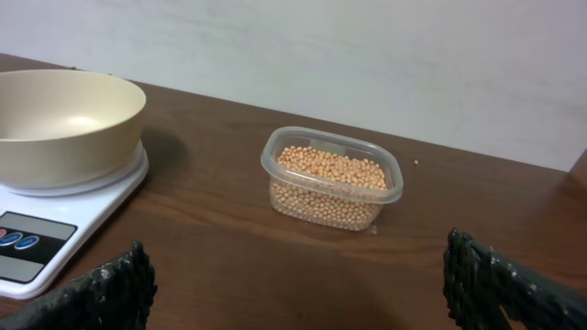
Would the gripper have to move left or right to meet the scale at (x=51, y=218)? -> left
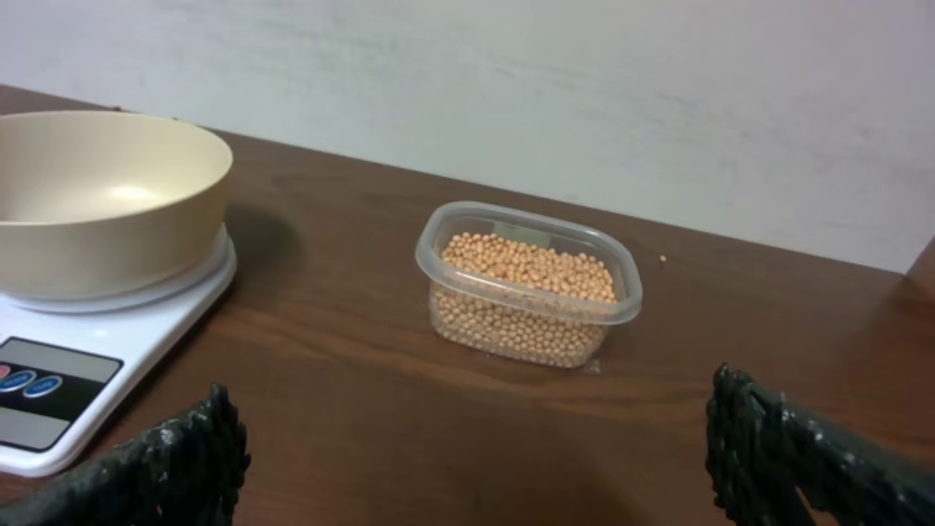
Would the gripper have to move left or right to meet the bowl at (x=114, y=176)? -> left
